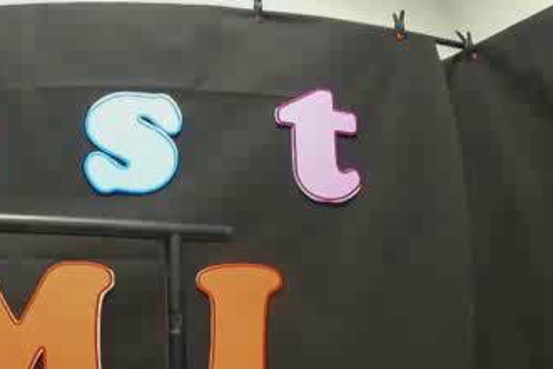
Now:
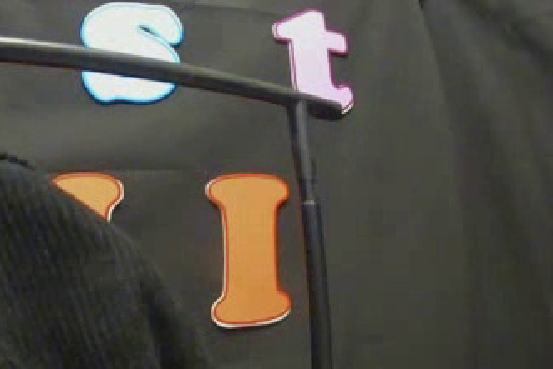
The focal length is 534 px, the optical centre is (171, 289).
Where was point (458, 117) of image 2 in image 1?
[481, 194]
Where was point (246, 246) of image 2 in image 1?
[233, 333]
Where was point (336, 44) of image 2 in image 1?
[345, 124]
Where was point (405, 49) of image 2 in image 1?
[424, 123]
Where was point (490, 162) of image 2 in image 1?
[509, 242]
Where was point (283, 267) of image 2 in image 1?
[272, 354]
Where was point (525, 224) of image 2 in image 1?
[539, 309]
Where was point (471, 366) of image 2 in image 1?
out of view
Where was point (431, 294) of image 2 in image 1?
out of view
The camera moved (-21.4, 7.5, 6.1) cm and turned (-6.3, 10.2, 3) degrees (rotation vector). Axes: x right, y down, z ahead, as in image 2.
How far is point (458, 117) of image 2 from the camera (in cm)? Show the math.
Same point in image 1: (481, 194)
Lens distortion: too large to triangulate
Estimated depth ≈ 123.9 cm
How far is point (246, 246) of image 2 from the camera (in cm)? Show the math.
Same point in image 1: (233, 333)
Lens distortion: too large to triangulate
Estimated depth ≈ 103.5 cm
